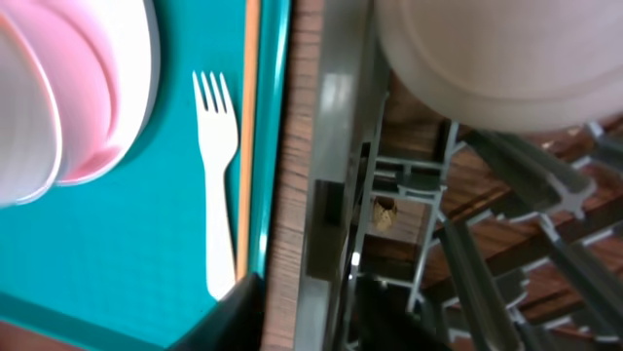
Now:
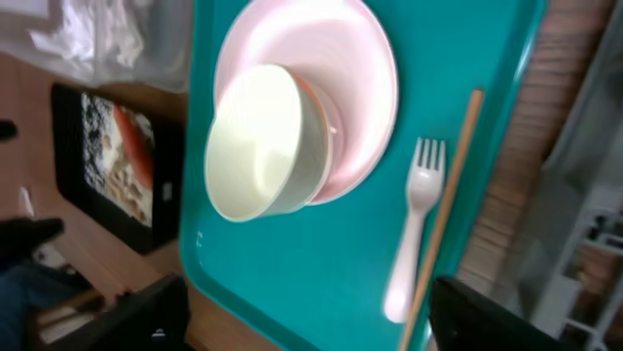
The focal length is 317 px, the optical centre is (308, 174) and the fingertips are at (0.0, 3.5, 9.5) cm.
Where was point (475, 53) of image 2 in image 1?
out of view
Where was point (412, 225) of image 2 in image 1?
[214, 187]
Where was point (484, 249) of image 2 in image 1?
[297, 200]
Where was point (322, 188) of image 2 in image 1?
[85, 161]
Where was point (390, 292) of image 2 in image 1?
[210, 267]
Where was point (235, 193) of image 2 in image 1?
out of view
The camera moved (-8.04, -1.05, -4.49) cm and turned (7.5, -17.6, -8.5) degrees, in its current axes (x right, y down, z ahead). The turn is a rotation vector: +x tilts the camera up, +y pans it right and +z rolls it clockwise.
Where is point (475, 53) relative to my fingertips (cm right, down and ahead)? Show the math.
Same point in image 1: out of view, so can't triangulate
Depth ≈ 21.0 cm
Right of the camera ≈ 11.2 cm
Down from the camera ≈ -8.1 cm
Offset = (right, down, depth) − fingertips = (11.2, -8.1, 21.0) − (0.0, 3.5, 9.5) = (11.2, -11.6, 11.5) cm
If I closed now, would that point be between the fingertips? no
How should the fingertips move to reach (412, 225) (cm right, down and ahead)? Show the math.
Same point in image 1: (214, 187)
Lens distortion: small
Without the rotation = (214, 187) rotated by (-7.5, 17.6, 8.5) degrees = (309, 221)
Parallax in x = 309 − 412 = -103 px
Pixels from centre = 309 − 308 = 1 px
Depth = (focal length × move right − pixels from centre × move ahead) / parallax = (317 × (-8.04) − 1 × (-4.49)) / (-103) = (-2548.68 − (-4.49)) / (-103) = -2544.19 / (-103) = 24.7 cm
Right of the camera = (x − centre x) × depth / focal length = (412 − 308) × 24.7 / 317 = 8.1 cm
Down from the camera = (y − centre y) × depth / focal length = (225 − 174) × 24.7 / 317 = 4.0 cm
Offset = (right, down, depth) − fingertips = (8.1, 4.0, 24.7) − (0.0, 3.5, 9.5) = (8.1, 0.5, 15.2) cm
If I closed now, would that point be between the fingertips? no
